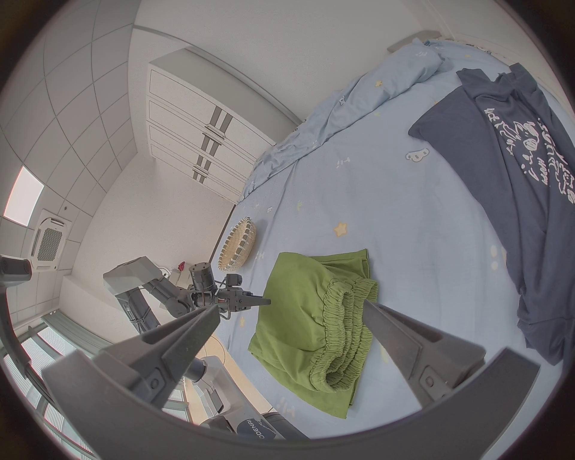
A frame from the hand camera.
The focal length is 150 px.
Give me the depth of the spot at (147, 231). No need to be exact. ~258 cm
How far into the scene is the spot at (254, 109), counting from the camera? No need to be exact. ~123 cm
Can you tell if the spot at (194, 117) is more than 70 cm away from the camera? yes
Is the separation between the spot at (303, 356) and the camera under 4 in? no
